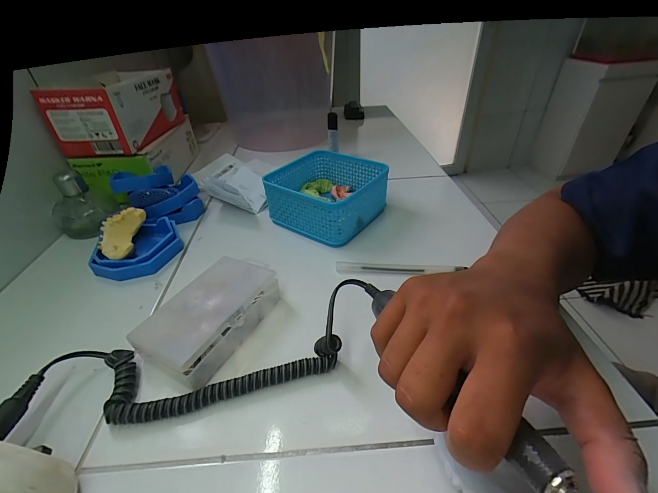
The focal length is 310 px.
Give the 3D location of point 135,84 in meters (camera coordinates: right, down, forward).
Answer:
(-0.275, -0.231, 0.441)

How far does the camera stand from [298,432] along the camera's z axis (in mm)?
220

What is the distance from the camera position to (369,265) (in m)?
0.346

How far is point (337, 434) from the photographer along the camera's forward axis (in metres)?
0.218

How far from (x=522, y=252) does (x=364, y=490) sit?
196 mm

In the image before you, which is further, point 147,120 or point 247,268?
point 147,120

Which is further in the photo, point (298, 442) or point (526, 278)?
point (298, 442)

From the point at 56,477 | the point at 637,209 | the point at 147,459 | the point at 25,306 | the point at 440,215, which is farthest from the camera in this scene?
the point at 25,306

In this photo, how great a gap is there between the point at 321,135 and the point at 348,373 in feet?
1.849

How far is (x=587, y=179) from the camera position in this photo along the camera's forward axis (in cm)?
30.2

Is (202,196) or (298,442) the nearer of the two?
(298,442)

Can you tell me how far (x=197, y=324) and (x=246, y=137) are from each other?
67.4 cm

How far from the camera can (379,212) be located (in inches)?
17.23

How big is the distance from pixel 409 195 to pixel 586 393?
1.211 feet

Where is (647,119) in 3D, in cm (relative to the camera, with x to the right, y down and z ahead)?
(197.9, -79.3, 192.5)

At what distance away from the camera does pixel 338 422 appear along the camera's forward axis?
224 mm

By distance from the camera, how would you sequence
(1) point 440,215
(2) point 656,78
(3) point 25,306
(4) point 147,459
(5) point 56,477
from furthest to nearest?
1. (2) point 656,78
2. (3) point 25,306
3. (1) point 440,215
4. (4) point 147,459
5. (5) point 56,477

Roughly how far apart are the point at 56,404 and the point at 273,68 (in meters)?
0.626

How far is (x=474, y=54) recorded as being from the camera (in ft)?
6.245

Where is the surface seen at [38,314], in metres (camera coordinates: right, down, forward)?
(-0.556, 0.131, 0.592)

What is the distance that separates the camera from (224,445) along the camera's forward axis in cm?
21.5

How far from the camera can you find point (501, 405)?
0.125 m

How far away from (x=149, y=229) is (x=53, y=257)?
317 millimetres
